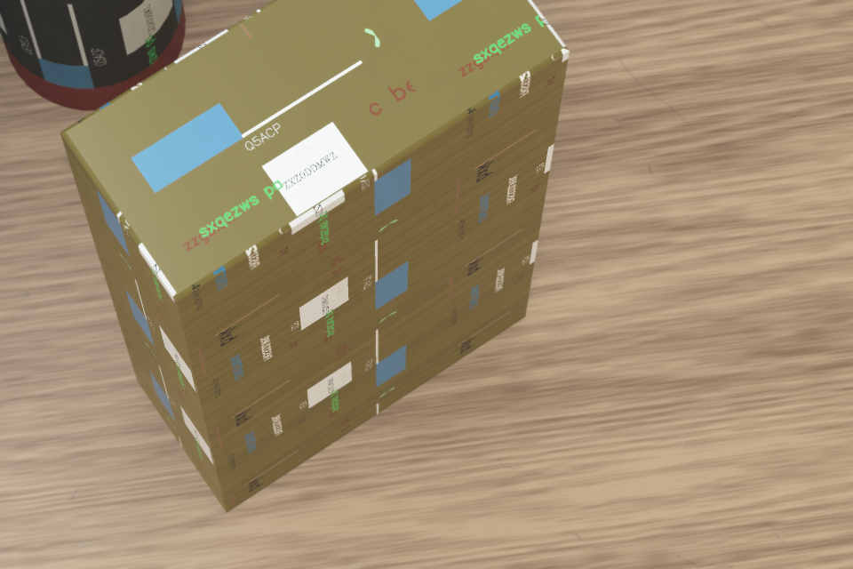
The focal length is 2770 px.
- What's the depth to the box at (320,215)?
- 50.4 centimetres.
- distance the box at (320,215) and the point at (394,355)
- 12.4 centimetres.
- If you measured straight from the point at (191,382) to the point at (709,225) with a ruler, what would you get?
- 17.4 centimetres.
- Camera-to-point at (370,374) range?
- 62.5 centimetres.
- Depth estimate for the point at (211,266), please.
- 49.7 centimetres.
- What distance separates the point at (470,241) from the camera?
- 58.1 centimetres.
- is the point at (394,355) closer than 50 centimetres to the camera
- Nope.
